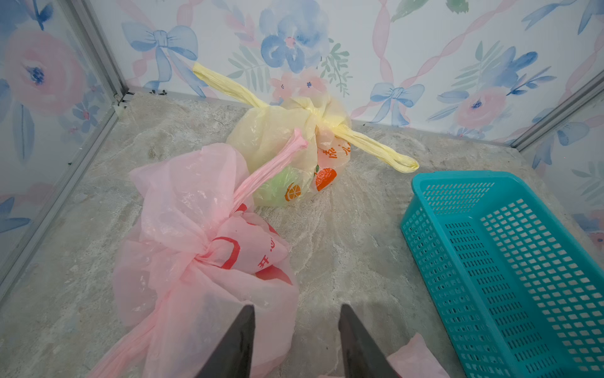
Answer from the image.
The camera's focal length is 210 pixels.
Check whether the end effector's approach axis comes within 0.02m of the knotted yellow bag at 278,137. (Y/N)
Answer: N
What is the remaining forward travel for the fingers to reach the knotted yellow bag at 278,137? Use meters. Answer in a sentence.
Answer: Along where the gripper points, the separation between its tips and the knotted yellow bag at 278,137 is 0.243m.
